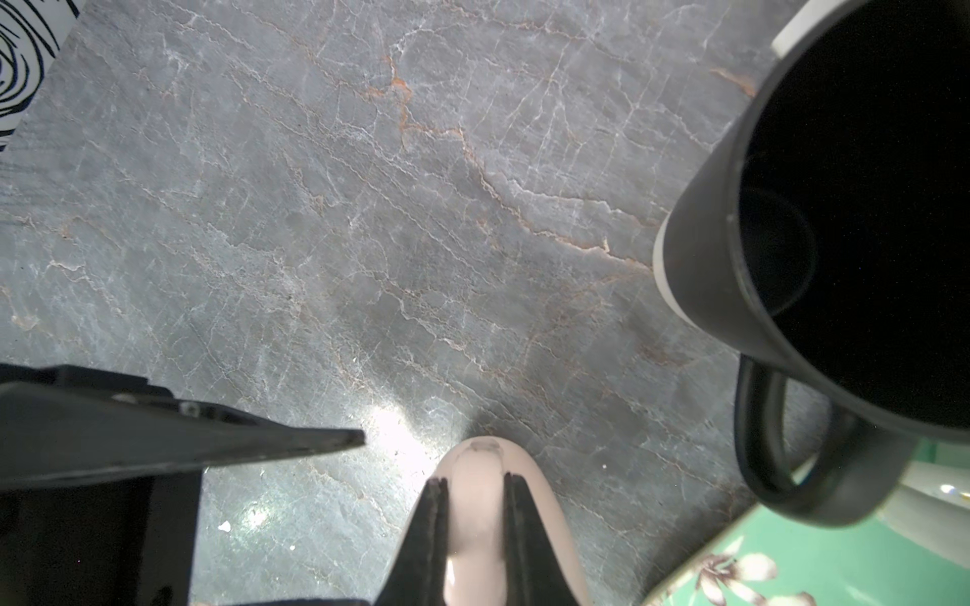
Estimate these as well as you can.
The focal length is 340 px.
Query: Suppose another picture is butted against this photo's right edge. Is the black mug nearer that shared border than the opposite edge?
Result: Yes.
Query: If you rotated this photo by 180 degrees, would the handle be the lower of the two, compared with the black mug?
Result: No.
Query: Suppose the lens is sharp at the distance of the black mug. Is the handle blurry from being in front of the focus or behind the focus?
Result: In front of the focus.
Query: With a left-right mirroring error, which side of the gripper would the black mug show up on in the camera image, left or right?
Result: Left.
